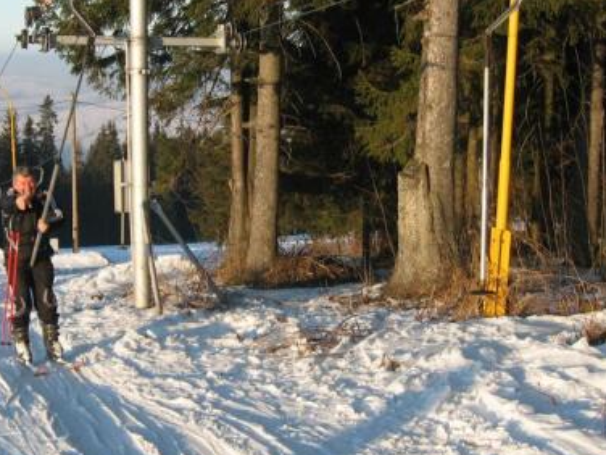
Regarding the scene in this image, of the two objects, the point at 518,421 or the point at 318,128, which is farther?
the point at 318,128

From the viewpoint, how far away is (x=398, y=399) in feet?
28.0

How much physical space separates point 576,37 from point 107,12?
9.05 m

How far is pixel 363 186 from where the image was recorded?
2636cm

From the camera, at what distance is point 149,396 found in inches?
357

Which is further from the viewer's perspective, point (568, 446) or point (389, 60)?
point (389, 60)

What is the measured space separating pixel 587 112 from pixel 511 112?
11.0m

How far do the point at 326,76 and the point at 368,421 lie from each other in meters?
16.0

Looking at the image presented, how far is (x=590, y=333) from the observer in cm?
958

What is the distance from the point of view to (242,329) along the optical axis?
1258 centimetres

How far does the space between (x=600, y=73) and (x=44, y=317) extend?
12598 mm

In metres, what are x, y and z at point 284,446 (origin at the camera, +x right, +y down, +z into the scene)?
(-0.14, 1.57, 7.30)

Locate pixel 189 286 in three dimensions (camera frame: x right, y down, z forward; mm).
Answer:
(-1909, 990, 16797)

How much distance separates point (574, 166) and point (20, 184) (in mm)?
13203

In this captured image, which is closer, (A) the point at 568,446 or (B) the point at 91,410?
(A) the point at 568,446

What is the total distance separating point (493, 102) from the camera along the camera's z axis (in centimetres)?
1899

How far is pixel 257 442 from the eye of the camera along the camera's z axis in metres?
7.38

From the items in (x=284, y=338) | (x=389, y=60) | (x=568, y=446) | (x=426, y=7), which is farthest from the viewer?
(x=389, y=60)

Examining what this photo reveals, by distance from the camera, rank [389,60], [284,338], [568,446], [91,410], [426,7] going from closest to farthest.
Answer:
[568,446] < [91,410] < [284,338] < [426,7] < [389,60]

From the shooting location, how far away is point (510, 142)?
12.2 m

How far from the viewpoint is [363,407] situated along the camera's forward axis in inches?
331

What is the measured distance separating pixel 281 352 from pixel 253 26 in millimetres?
9717

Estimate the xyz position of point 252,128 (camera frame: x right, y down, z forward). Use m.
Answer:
(-1.13, -2.21, 22.31)
